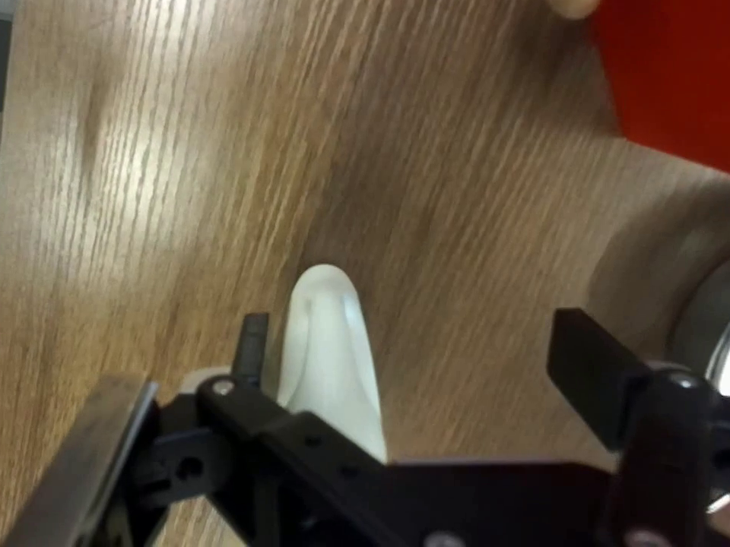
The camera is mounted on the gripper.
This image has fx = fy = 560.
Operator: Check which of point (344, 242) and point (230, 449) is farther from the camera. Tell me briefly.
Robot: Of point (344, 242) and point (230, 449), the one with the larger depth is point (344, 242).
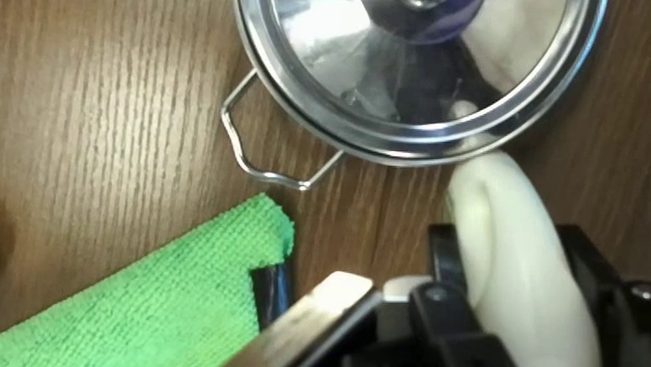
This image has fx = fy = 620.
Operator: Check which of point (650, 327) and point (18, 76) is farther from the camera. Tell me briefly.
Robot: Of point (650, 327) and point (18, 76), the one with the larger depth is point (18, 76).
